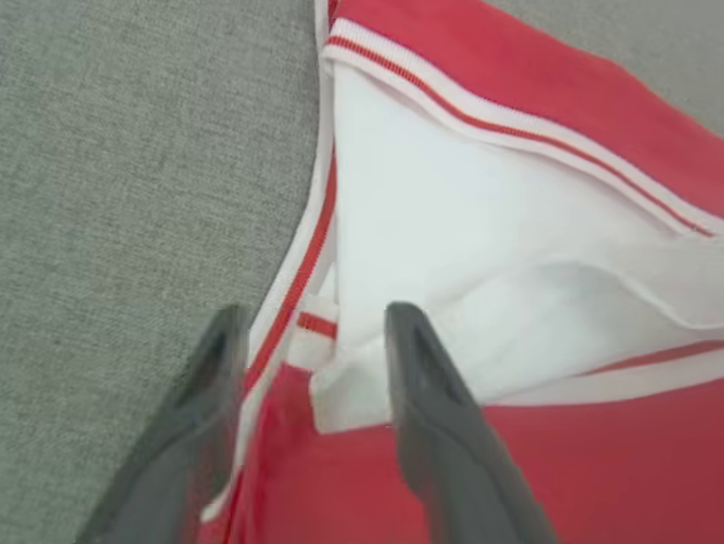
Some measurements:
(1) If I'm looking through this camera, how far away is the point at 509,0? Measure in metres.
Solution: Around 0.246 metres.
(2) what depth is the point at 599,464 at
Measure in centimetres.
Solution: Roughly 16.1 centimetres.
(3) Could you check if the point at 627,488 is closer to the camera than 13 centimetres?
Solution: no
